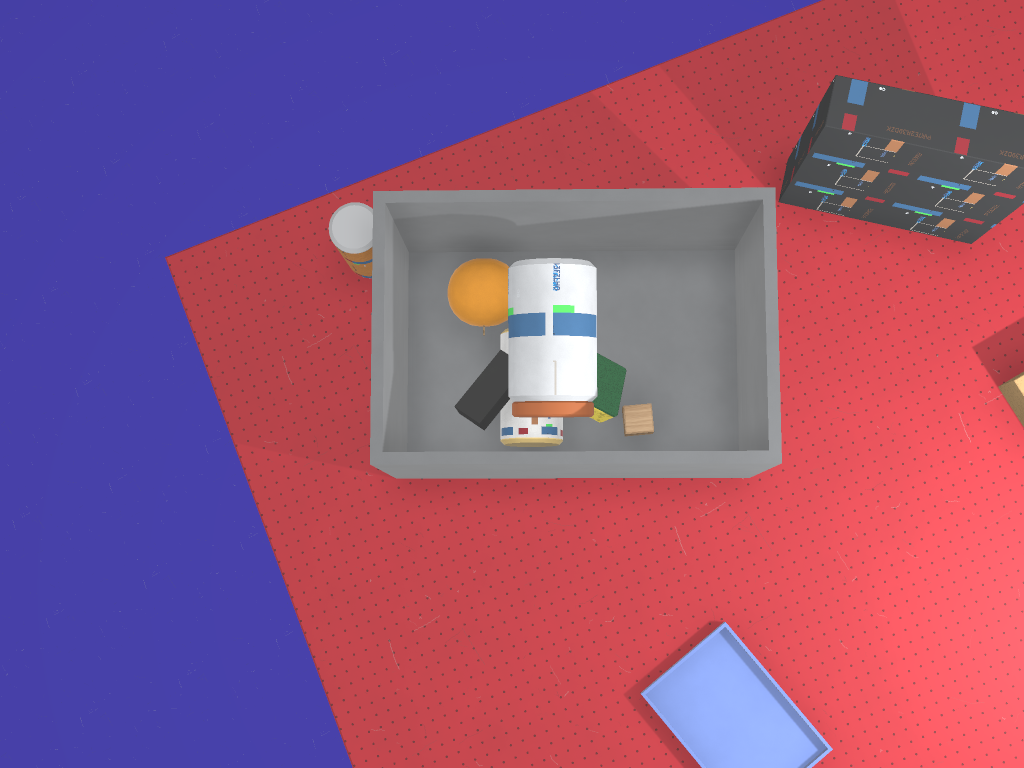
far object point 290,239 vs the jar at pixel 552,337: point 290,239
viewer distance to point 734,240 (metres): 1.51
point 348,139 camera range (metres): 2.53
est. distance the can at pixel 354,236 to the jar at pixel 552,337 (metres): 0.24
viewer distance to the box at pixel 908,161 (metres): 1.33
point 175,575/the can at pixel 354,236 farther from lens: point 175,575
